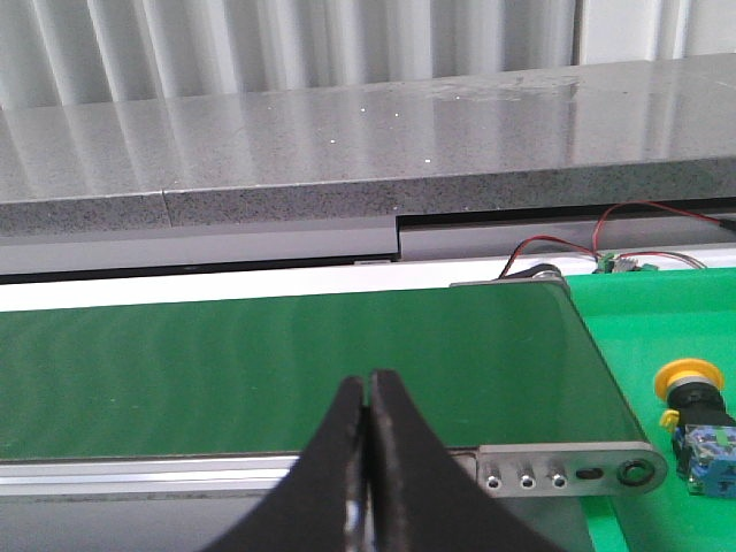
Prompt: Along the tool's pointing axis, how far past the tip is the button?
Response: 6.6 in

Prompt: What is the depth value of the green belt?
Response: 12.9 in

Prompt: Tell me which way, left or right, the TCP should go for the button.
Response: right

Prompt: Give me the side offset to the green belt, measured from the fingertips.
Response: left by 1.9 in

